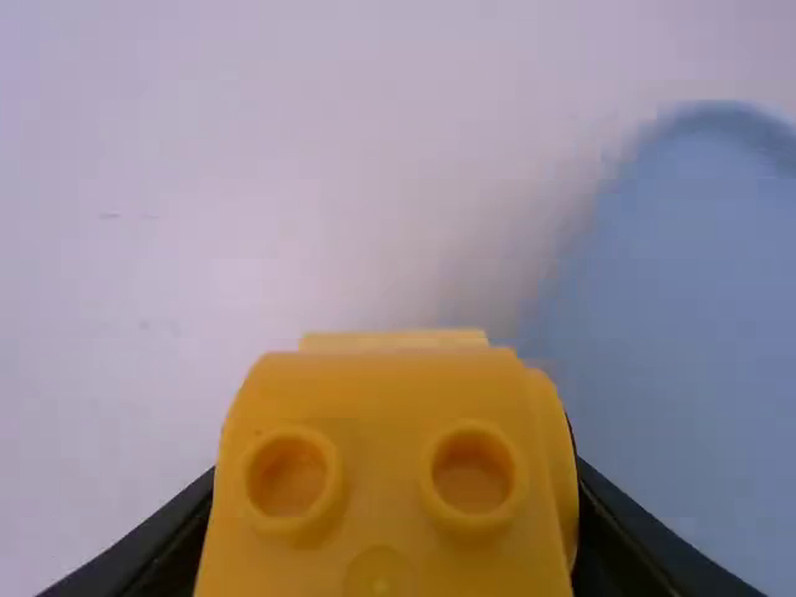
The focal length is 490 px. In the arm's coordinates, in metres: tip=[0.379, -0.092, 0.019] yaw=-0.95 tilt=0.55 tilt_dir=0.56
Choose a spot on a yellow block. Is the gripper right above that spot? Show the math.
Yellow block: at (387, 536)
Where the gripper would land: (403, 483)
Offset right in the image ≈ -0.003 m
Offset up in the image ≈ 0.005 m (measured in the arm's xy plane; from this camera angle, the point appears below the landing spot)
Image right, in the arm's axes = (cos(yaw), sin(yaw)) = (cos(-0.95), sin(-0.95)) = (0.582, -0.813)
Image up, in the arm's axes = (-sin(yaw), cos(yaw)) = (0.813, 0.582)
Move = offset right × image right + offset up × image up = -0.003 × (0.582, -0.813) + 0.005 × (0.813, 0.582) = (0.002, 0.005) m
Goal = tip + move = (0.379, -0.092) + (0.002, 0.005) = (0.381, -0.087) m
Distance to move = √(0.002² + 0.005²) = 0.005 m
Lined up (within 0.02 m)? 0.005 < 0.02, so yes
